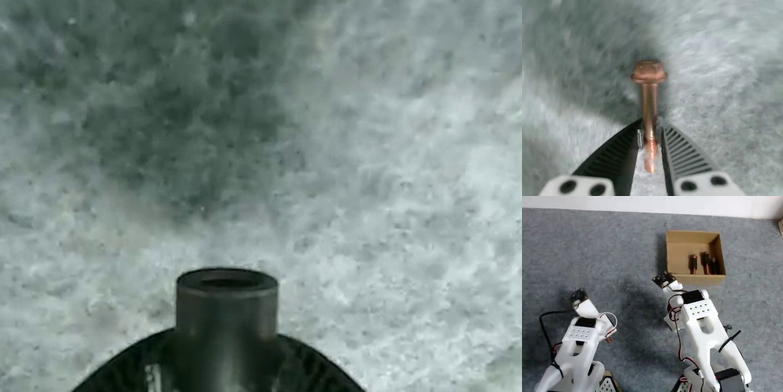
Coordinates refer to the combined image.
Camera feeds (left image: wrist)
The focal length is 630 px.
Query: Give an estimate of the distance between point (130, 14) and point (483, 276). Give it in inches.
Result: 4 inches
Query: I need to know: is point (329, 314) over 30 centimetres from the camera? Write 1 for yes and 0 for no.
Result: 0
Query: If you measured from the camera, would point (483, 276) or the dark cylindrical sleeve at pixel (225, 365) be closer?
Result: The dark cylindrical sleeve at pixel (225, 365)
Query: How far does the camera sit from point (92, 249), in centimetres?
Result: 15 centimetres
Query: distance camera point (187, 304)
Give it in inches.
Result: 4 inches
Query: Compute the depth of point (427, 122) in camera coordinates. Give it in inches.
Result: 6 inches
